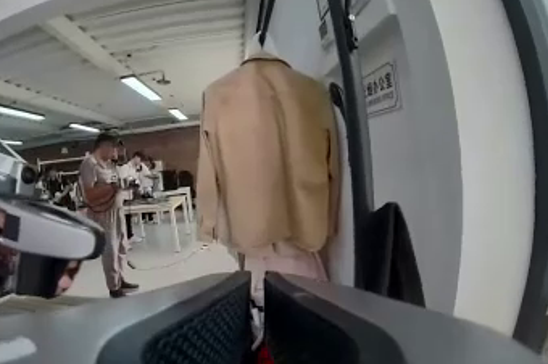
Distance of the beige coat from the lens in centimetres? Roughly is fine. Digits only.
89

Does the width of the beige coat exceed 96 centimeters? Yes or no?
No.

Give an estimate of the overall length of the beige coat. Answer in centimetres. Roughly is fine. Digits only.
74

